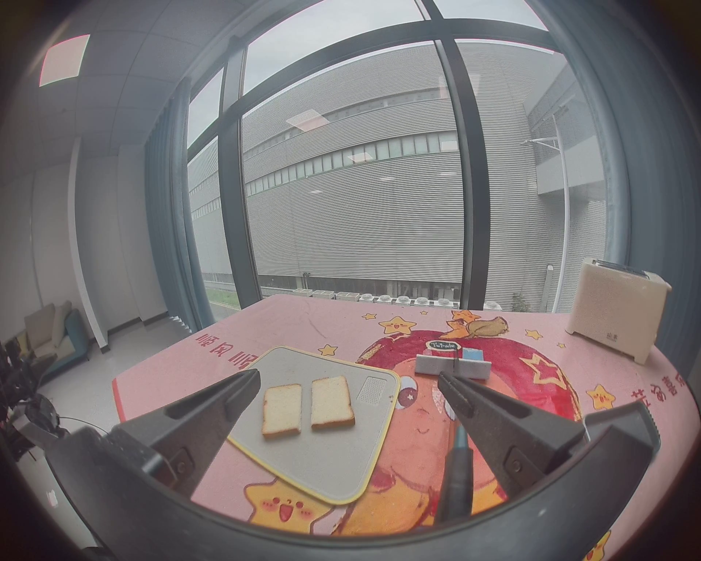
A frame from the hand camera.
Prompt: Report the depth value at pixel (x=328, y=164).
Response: 91.7 cm.

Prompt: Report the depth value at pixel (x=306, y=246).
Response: 112.8 cm.

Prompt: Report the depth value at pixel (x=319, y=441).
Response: 17.5 cm.

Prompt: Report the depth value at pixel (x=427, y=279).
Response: 89.0 cm.

